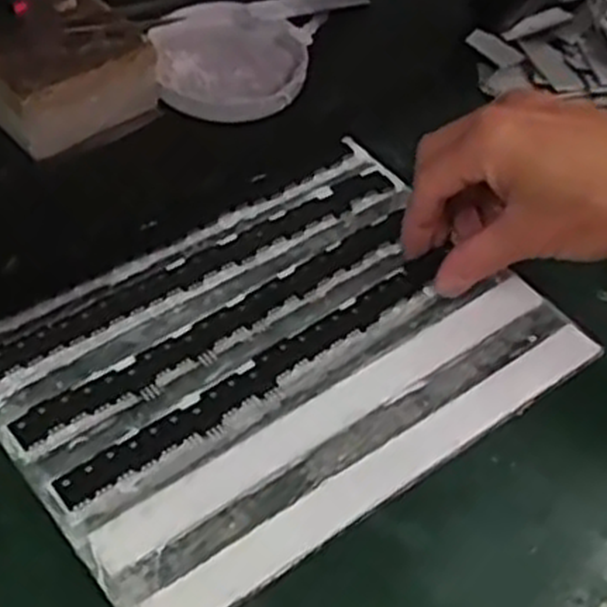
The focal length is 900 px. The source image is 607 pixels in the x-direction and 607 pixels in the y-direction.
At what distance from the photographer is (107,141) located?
52.9 cm

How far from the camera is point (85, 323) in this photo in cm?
41.4

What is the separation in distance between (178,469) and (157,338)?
7.3cm

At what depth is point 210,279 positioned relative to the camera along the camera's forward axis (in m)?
0.438

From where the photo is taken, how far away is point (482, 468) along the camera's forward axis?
0.386 metres

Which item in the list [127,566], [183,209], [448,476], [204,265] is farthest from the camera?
[183,209]

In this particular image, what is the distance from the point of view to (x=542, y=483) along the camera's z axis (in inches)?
15.15

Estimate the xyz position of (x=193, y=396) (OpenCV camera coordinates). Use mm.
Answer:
(-48, 40, 393)

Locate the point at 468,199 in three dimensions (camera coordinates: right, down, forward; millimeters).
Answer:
(81, -51, 443)

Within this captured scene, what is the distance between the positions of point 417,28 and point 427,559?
0.388m

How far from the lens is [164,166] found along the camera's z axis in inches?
21.21

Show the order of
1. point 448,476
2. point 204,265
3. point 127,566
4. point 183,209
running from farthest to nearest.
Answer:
1. point 183,209
2. point 204,265
3. point 448,476
4. point 127,566

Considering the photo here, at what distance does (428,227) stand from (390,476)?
0.403 ft

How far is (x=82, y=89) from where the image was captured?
494 mm

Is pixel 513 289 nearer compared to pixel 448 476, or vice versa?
pixel 448 476

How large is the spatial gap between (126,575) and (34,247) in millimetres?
204

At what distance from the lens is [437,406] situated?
401 mm

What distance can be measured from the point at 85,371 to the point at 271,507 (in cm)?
10.7

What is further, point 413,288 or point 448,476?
point 413,288

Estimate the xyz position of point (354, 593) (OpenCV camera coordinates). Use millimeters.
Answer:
(19, 112, 345)

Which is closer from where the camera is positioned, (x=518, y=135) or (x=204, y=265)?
(x=518, y=135)

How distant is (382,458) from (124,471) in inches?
4.19

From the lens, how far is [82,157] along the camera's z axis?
52.3 centimetres
